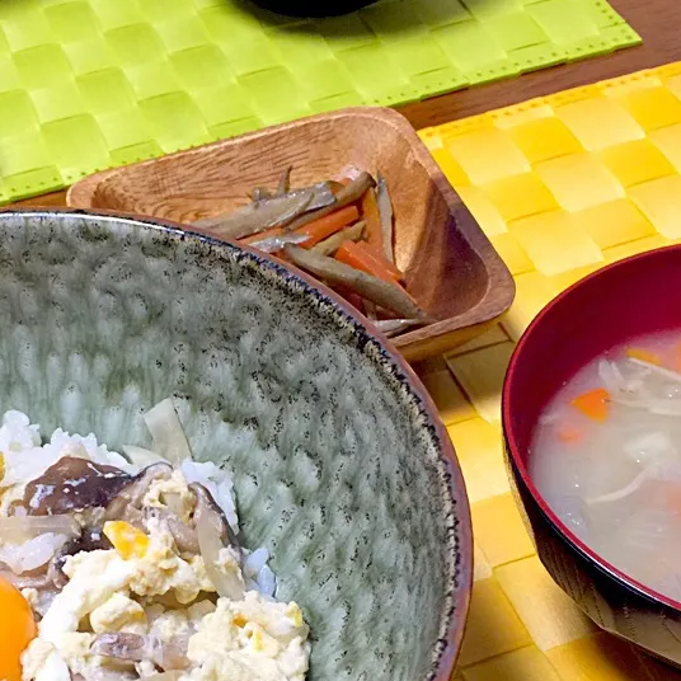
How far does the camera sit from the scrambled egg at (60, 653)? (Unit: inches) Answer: 14.0 in
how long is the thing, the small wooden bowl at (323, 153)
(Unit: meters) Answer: 0.129 m
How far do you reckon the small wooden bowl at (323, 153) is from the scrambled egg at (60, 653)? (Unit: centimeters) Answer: 21.0 cm
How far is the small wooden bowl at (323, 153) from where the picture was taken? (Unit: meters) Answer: 0.502 m
